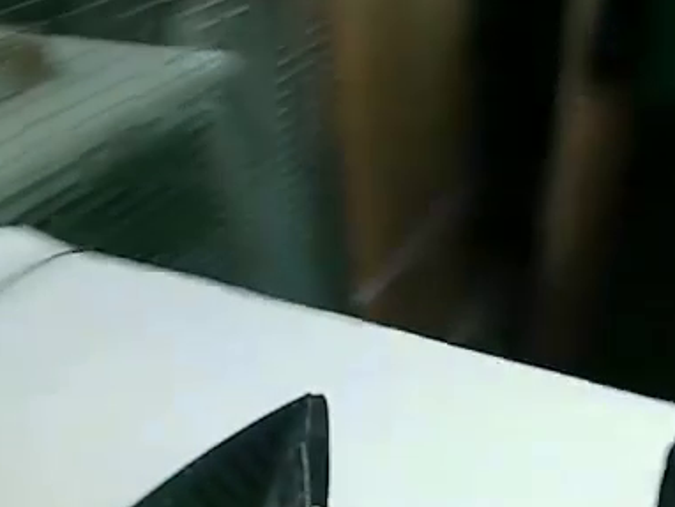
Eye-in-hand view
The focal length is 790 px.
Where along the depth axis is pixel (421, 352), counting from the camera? About 526 mm
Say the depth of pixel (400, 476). About 440 mm
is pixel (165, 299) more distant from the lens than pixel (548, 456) Yes
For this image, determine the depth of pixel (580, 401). About 473 mm
